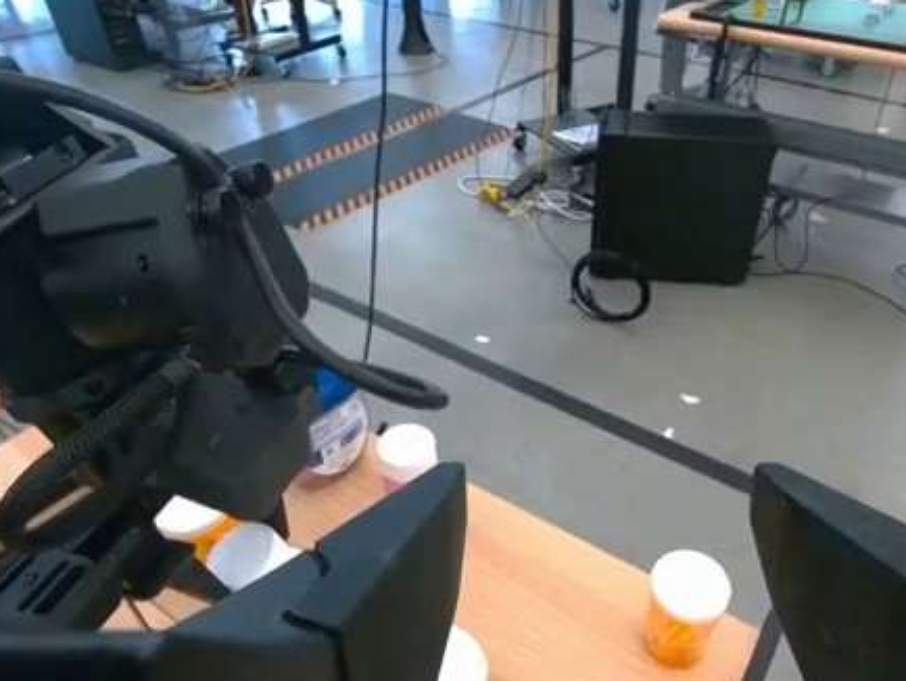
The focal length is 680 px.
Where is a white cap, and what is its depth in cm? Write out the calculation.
Position in the image: (689, 579)
Edge pixels: (652, 586), (729, 586)
Apparent span = 729 − 652 = 77 px
Real span ≈ 4.5 cm
Distance = focal length × real span / apparent span = 680 × 4.5 / 77 = 39.7 cm
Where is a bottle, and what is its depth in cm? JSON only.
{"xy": [341, 423], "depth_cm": 50.3}
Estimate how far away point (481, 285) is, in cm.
257.9
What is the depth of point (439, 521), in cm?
8.7
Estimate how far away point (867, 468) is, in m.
1.886
